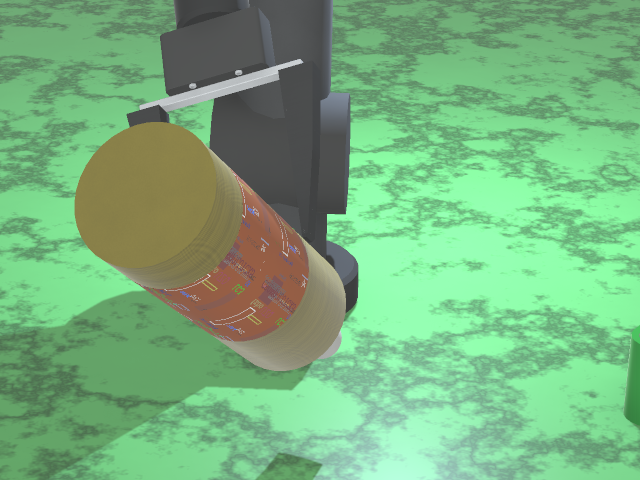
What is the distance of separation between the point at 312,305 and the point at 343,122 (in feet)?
0.95

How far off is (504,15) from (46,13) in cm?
65.7

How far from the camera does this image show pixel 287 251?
98.0cm

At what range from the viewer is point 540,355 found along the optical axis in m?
1.29

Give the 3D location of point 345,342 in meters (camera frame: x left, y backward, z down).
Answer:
(-0.021, -1.307, 0.085)

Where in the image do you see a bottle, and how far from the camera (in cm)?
(209,246), 88.8 cm

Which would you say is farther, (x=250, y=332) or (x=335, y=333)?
(x=335, y=333)

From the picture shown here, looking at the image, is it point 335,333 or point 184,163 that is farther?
point 335,333

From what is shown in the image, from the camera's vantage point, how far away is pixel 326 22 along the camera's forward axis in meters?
1.29

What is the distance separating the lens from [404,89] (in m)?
1.95

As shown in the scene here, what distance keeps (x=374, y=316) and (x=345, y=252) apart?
0.07 metres

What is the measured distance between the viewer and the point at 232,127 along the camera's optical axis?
1.29m

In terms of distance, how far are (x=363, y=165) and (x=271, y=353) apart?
676 millimetres

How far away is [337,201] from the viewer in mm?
1299

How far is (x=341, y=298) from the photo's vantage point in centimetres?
107.6

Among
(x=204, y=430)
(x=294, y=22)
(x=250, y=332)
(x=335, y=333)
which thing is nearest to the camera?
(x=250, y=332)

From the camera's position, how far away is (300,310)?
3.334 feet

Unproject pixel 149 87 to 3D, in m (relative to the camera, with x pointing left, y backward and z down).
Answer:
(0.209, -1.941, -0.187)
